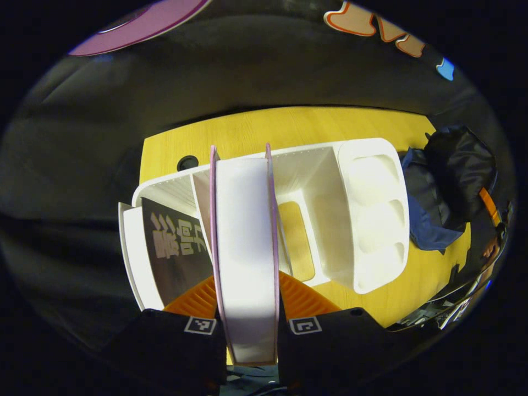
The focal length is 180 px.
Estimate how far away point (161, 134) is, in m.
0.392
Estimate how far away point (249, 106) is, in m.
0.388
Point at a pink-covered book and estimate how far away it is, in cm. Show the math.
Pixel: (245, 242)
Endpoints: (212, 260), (278, 256)
Size in the image = √((278 − 212)² + (260 − 256)²) = 66 px
Physical size ≈ 3.8 cm
Depth = focal length × physical size / size in the image = 180 × 3.8 / 66 = 10.4 cm
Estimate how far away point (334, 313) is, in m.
0.064
